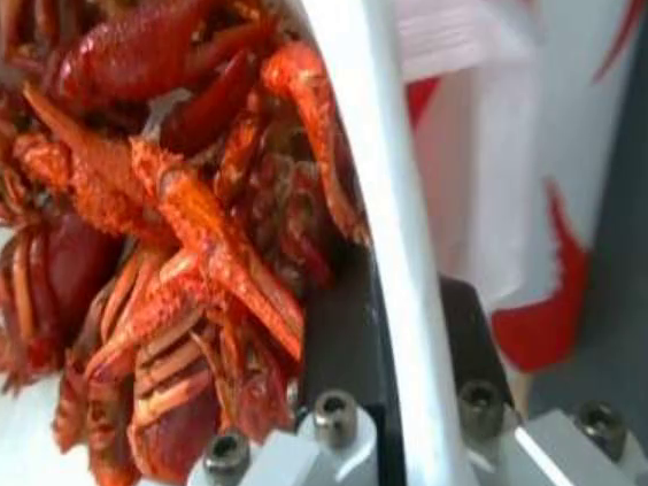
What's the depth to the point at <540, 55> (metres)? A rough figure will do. 0.32 metres
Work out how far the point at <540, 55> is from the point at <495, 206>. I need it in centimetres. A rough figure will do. 7 centimetres
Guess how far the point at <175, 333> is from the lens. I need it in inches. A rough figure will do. 6 inches
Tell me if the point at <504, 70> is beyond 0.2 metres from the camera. yes
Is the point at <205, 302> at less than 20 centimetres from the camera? yes
